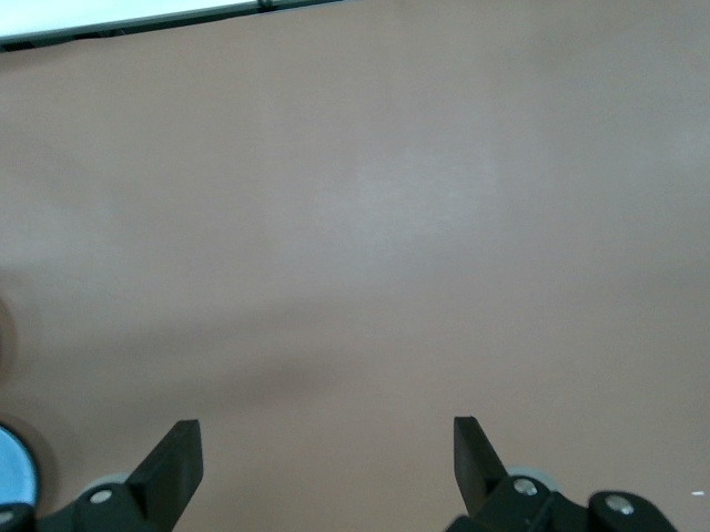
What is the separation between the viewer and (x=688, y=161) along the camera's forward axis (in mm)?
617

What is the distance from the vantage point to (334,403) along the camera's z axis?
60.7 cm

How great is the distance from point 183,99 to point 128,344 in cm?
34.7

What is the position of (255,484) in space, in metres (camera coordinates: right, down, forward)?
(-0.145, 0.309, 0.606)

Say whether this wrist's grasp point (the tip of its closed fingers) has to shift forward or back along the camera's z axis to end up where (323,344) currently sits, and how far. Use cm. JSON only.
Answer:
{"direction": "forward", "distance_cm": 43.9}

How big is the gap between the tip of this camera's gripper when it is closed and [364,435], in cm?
48.1

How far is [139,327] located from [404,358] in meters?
0.37

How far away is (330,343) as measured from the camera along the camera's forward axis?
1.980 ft

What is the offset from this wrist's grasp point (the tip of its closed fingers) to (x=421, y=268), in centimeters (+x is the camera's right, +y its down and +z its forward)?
(10.0, -5.8, 44.1)

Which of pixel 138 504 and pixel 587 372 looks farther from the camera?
pixel 587 372

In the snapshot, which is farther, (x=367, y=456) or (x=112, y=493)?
(x=367, y=456)

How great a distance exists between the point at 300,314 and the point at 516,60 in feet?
1.54

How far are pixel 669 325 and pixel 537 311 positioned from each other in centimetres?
20.1

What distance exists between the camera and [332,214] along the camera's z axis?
1.960ft

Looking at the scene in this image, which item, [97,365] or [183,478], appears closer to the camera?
[183,478]

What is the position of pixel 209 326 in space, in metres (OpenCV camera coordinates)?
(-0.206, 0.082, 0.596)

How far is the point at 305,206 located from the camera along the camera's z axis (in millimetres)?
595

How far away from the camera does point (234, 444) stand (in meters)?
0.60

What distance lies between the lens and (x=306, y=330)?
0.60 m

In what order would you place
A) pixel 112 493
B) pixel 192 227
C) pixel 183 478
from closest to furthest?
pixel 112 493 < pixel 183 478 < pixel 192 227

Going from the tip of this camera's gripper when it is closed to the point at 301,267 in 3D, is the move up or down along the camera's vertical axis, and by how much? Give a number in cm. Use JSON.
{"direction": "up", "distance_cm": 6.0}

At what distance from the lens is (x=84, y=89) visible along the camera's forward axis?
22.70 inches

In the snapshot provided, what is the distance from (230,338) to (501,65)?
1.772 feet

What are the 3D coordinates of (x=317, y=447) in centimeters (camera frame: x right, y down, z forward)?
(-5.6, 25.5, 60.8)

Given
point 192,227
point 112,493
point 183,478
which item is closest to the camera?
point 112,493

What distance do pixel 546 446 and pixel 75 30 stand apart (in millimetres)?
874

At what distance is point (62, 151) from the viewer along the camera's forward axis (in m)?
0.58
